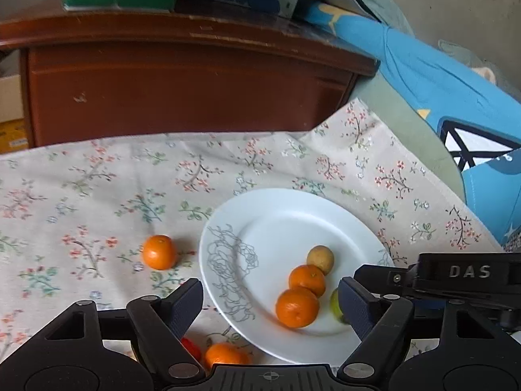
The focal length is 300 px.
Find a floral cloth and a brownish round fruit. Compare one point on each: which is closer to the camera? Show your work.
Floral cloth: at (49, 228), depth: about 22.2 cm
Brownish round fruit: at (321, 257), depth: about 26.9 cm
Depths: 22.2 < 26.9
Answer: floral cloth
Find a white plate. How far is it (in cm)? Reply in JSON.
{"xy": [261, 233], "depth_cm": 29.8}
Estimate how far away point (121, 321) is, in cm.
8.5
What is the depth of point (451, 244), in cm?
32.7
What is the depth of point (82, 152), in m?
0.292
